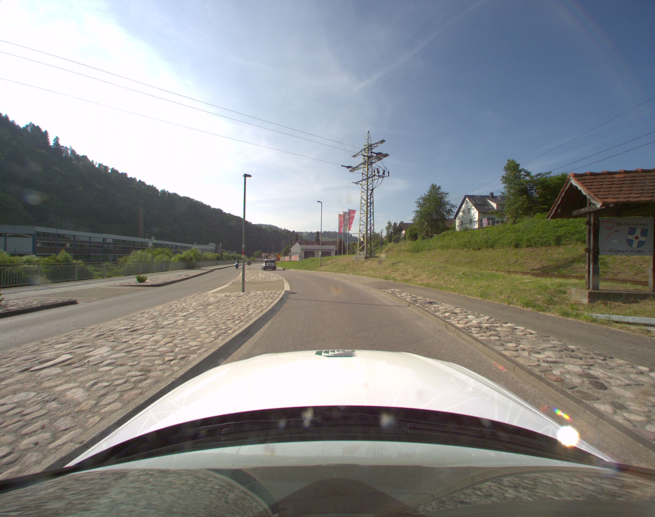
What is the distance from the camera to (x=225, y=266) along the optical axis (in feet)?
157

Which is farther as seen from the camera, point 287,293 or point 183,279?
point 183,279

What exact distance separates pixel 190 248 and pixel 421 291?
126 feet

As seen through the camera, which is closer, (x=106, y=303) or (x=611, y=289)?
(x=611, y=289)

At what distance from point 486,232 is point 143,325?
41375 millimetres

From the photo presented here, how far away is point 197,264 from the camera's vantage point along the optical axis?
40.3 metres

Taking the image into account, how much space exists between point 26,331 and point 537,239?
33.5 m

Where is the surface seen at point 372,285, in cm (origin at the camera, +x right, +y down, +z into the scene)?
(210, 148, 1289)

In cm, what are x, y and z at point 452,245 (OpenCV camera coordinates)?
(2029, -197, 4144)

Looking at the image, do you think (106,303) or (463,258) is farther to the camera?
(463,258)

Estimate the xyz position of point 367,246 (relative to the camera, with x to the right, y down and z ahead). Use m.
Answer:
(3.81, -1.19, 26.60)

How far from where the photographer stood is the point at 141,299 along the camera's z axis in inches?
385

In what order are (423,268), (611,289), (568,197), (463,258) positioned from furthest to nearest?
(463,258) > (423,268) > (568,197) > (611,289)

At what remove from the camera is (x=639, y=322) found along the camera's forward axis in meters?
4.63

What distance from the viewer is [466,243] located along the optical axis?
122 feet

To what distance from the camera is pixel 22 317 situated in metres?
6.75

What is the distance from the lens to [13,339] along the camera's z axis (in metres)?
4.85

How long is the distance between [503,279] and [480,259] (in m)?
24.0

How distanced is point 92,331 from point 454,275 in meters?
12.7

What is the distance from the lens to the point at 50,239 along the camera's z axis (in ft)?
226

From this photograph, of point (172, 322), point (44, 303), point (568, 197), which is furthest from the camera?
point (44, 303)

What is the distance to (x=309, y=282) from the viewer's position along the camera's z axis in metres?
15.4

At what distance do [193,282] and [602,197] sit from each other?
19354 millimetres
